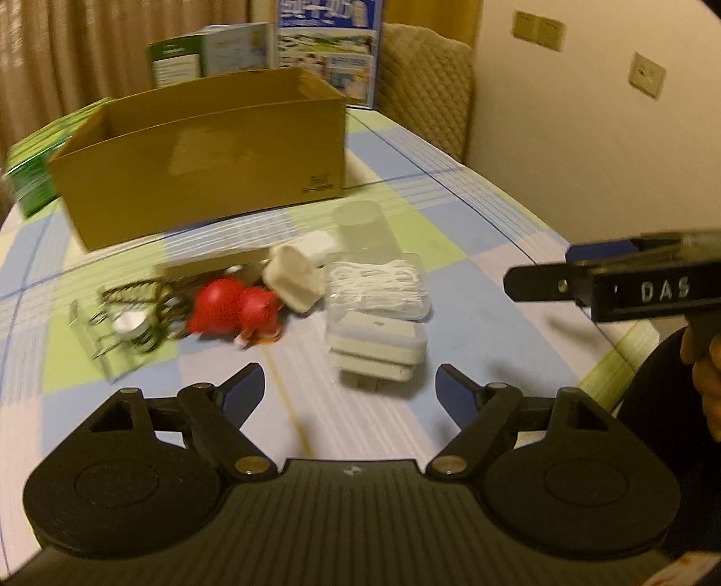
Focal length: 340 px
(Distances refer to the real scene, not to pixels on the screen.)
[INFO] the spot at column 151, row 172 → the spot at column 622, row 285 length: 38 cm
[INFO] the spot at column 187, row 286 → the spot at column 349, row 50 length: 60 cm
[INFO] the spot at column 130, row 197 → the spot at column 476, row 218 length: 41 cm
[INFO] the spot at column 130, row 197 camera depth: 29 cm
